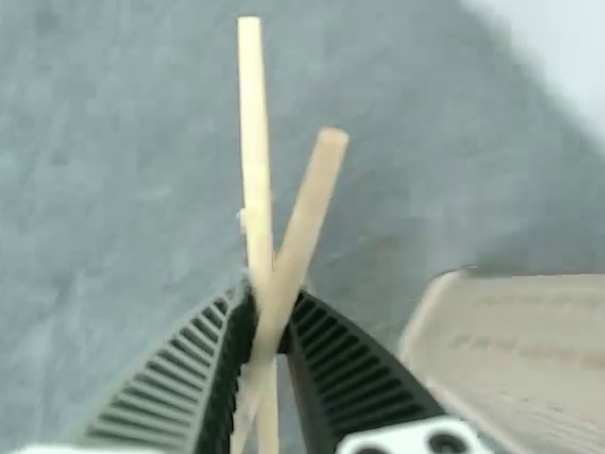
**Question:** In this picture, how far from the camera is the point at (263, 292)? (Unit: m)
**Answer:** 0.125 metres.

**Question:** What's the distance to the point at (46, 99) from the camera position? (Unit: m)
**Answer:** 0.243 metres.

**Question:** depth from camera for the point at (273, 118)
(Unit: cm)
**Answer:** 28.5 centimetres.

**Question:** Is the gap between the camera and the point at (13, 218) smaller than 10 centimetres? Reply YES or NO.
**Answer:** NO.

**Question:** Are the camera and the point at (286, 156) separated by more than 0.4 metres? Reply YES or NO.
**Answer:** NO.

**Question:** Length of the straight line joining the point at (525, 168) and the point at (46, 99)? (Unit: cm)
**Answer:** 31.2 centimetres.

